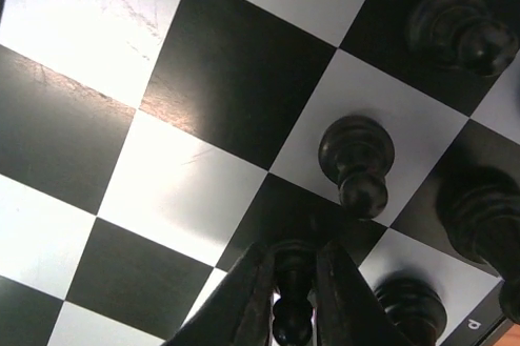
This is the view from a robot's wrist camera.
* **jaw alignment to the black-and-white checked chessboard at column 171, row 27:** Left by 2.6 centimetres and up by 5.3 centimetres.
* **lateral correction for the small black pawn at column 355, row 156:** Right.
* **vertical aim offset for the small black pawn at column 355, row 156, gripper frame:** Up by 3.2 centimetres.
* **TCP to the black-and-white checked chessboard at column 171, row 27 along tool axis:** 1.0 centimetres.
